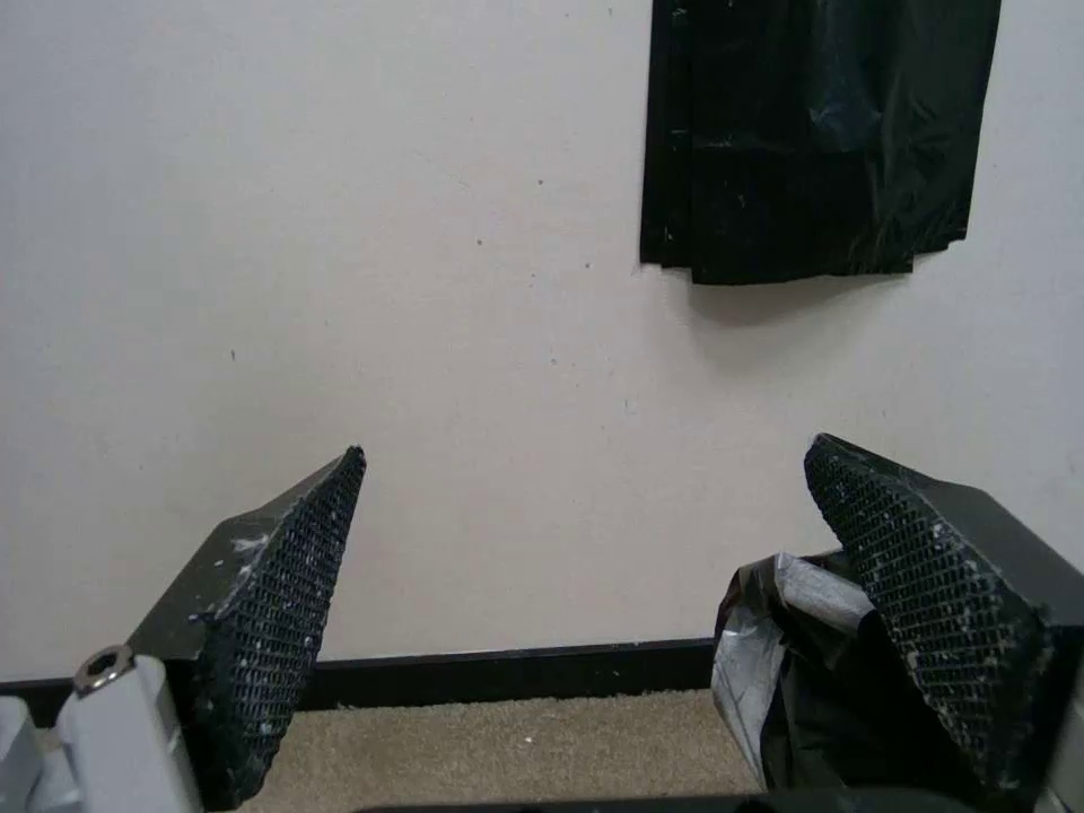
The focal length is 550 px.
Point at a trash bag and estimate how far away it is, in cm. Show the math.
Pixel: (814, 122)
Opposite edges: (647, 142), (978, 142)
Apparent span = 978 - 647 = 331 px
Physical span: about 31.1 cm
Depth = focal length * physical span / apparent span = 550 * 31.1 / 331 = 51.7 cm
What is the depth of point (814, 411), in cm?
59.7
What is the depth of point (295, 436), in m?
0.583
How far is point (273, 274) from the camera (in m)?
0.533
